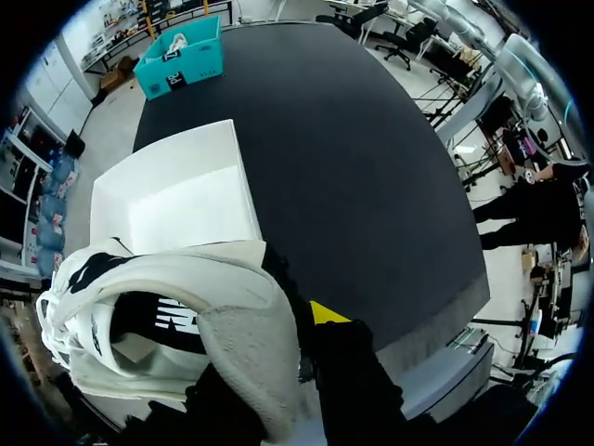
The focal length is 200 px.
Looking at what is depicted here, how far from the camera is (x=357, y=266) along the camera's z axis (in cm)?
38.1

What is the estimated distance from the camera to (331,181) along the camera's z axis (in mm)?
418

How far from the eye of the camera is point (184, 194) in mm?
374

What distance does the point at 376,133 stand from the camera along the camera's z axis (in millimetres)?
472

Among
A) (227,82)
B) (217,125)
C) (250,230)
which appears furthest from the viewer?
(227,82)

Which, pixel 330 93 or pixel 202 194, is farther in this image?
pixel 330 93

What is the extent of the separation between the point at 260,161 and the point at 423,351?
24.56 inches

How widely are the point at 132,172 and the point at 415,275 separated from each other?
2.115 feet

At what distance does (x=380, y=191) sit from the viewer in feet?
1.401

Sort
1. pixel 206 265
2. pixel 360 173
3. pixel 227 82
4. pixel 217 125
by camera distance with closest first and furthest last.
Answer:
pixel 206 265 < pixel 217 125 < pixel 360 173 < pixel 227 82

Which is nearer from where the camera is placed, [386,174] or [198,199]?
[198,199]

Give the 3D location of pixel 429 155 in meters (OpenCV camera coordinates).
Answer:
(0.424, -0.229, 0.484)

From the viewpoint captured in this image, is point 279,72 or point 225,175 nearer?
point 225,175

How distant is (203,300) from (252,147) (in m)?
0.418

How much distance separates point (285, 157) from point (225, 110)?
9.16 inches

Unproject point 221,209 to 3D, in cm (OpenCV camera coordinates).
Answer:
(-14.9, -3.7, 37.7)

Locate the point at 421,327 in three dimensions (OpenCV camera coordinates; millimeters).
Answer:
(312, 245, 363)

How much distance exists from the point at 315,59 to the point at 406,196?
0.610 meters

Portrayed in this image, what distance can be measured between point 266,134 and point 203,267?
0.429 meters

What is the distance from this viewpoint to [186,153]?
30.2 centimetres

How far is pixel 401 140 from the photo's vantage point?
0.479 m

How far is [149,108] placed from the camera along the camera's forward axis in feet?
1.400

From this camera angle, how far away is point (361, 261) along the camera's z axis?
0.384 meters
